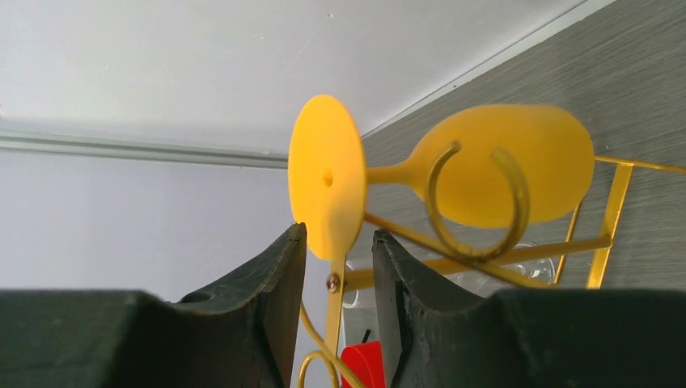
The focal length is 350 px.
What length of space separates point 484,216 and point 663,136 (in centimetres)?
26.0

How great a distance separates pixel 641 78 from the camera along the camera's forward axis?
1.103 ft

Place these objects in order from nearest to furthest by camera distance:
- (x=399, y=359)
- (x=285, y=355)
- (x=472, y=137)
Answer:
(x=399, y=359) → (x=285, y=355) → (x=472, y=137)

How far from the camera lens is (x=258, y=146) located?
0.78 m

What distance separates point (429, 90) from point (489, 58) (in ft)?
0.36

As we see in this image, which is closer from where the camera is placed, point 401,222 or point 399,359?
point 399,359

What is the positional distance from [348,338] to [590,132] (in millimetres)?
607

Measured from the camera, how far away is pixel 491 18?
1.350 ft

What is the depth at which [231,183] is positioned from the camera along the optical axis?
0.79 meters

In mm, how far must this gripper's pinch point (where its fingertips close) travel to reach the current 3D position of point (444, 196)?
72

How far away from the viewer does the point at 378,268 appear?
0.12 meters

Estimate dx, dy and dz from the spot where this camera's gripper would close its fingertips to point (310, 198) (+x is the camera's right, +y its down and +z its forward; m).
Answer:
(-0.014, -0.015, 0.025)

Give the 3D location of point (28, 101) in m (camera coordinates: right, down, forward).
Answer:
(-0.463, -0.137, 0.507)

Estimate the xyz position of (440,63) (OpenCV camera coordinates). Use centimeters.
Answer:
(13.7, -18.9, 50.0)

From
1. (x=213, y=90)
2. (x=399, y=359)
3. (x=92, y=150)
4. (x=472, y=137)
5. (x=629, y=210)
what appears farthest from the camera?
(x=92, y=150)

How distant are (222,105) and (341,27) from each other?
260 mm

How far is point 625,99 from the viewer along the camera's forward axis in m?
0.35

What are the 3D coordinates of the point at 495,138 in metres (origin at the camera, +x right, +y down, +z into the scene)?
(0.083, -0.031, 0.191)

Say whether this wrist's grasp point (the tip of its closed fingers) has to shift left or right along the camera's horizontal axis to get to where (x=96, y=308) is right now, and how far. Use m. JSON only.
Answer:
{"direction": "left", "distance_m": 0.021}

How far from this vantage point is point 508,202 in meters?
0.19

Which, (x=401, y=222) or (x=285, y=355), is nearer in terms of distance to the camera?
(x=285, y=355)

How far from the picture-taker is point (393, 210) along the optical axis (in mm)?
646

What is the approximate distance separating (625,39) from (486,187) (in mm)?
302

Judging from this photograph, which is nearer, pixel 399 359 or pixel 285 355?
pixel 399 359

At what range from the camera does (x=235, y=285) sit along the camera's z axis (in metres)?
0.08

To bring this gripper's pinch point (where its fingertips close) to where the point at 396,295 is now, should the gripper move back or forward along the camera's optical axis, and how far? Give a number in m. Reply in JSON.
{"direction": "back", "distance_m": 0.073}

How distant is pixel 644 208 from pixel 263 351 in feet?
1.32
